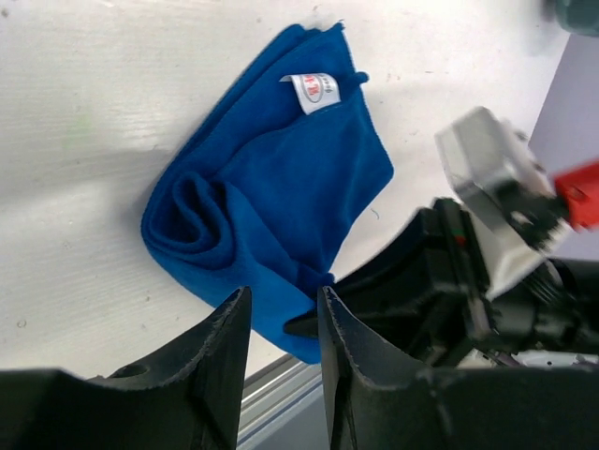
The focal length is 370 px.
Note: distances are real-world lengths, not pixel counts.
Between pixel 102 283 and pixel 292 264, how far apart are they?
122mm

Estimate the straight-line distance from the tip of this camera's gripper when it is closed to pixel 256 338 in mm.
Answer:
199

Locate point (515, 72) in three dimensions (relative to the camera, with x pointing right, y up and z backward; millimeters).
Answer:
(279, 206, -480)

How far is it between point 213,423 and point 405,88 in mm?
322

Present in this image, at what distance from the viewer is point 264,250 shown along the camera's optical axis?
0.240 metres

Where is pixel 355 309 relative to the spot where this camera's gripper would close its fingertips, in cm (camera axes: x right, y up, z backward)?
(3.8, -2.4, -6.8)

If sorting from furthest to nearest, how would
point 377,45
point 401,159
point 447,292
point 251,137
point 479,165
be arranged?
point 401,159 → point 377,45 → point 251,137 → point 447,292 → point 479,165

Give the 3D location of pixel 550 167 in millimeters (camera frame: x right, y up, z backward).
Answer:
(459, 113, -675)

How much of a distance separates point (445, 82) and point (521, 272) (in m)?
0.272

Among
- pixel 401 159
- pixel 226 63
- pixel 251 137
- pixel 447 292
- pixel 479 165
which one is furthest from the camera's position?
pixel 401 159

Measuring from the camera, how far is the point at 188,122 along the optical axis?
203 millimetres

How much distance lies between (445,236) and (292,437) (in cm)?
38.6

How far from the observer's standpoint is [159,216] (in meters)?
0.205

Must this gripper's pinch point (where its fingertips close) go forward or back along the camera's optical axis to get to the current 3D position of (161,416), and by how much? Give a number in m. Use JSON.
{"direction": "back", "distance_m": 0.099}

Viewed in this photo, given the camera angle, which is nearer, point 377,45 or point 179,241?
point 179,241

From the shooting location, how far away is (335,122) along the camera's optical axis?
0.876 ft

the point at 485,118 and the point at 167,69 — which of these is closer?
the point at 485,118

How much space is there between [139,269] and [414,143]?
0.940 feet

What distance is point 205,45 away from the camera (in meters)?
0.192

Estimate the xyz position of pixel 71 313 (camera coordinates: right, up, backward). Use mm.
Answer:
(-131, -48, -201)

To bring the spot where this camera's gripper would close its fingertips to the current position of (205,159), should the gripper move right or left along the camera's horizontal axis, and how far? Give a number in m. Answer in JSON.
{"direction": "left", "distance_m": 0.050}

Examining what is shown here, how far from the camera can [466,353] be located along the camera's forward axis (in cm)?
19.2

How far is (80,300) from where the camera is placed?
0.663 feet

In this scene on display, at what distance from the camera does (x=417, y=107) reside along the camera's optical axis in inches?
13.94

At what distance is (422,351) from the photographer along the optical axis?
0.206 m

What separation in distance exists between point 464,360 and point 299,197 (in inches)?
5.96

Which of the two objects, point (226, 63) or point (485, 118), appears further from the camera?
point (226, 63)
